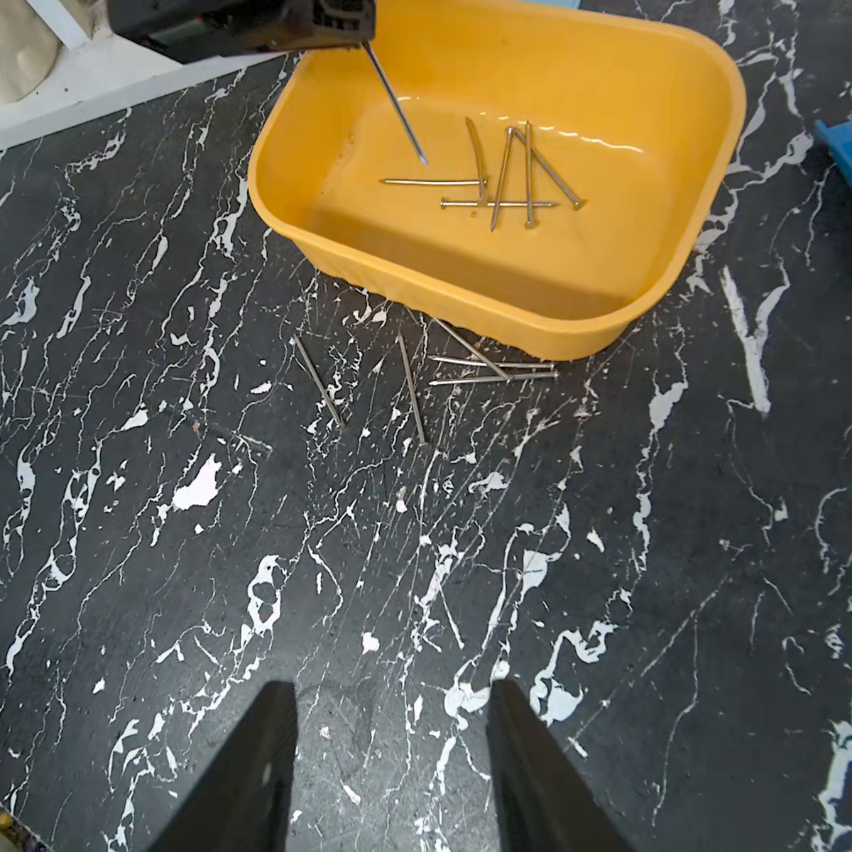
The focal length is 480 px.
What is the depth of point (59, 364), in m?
0.379
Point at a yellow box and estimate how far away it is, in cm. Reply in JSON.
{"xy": [630, 93], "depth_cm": 27.0}
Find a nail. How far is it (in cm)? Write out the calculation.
Position in the image: (294, 335)
Edges: (293, 335), (342, 427)
Apparent span = sqrt((342 - 293)^2 + (427 - 335)^2) = 104 px
Actual span ≈ 7.2 cm
Depth = focal length * actual span / apparent span = 480 * 7.2 / 104 = 33.2 cm
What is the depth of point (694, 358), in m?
0.262
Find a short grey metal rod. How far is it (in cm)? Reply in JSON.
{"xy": [422, 161], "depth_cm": 33.3}
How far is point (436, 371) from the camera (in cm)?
29.8
